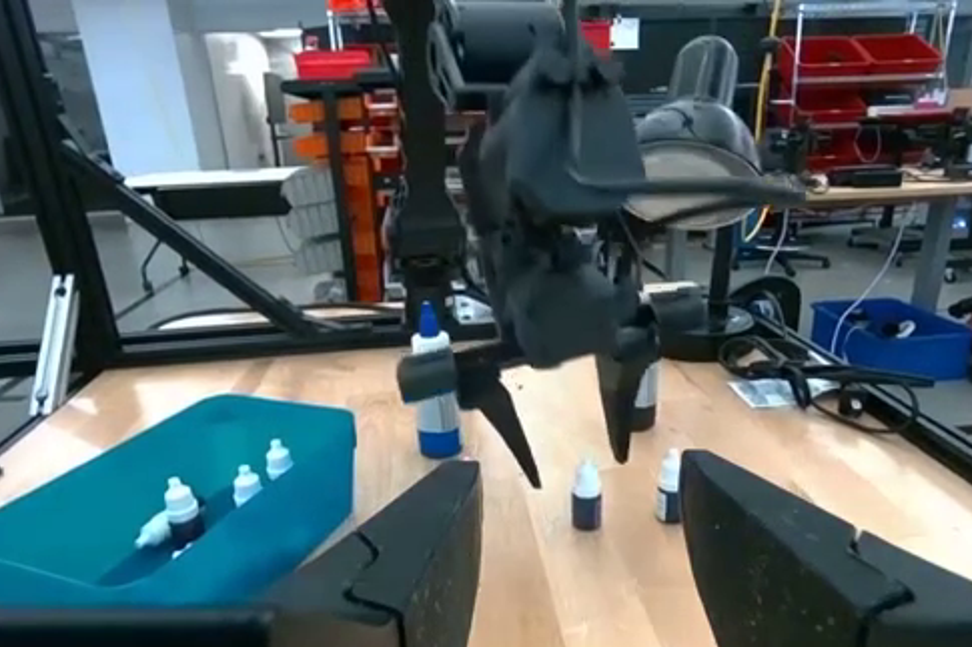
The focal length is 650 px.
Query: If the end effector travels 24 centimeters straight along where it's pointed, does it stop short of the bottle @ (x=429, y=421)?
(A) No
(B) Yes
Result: B
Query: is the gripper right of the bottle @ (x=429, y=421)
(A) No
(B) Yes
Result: B
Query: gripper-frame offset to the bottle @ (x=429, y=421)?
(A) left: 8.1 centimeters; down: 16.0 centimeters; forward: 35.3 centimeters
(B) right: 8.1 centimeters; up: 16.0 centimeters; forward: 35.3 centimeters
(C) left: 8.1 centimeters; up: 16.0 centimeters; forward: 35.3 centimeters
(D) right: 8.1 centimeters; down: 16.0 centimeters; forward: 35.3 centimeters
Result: A
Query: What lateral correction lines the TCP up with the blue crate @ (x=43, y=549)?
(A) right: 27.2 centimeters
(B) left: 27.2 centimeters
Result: B
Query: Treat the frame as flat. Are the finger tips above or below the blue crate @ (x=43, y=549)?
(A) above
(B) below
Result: A
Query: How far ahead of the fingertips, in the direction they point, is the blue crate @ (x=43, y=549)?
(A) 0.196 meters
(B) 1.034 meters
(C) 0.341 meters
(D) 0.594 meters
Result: A
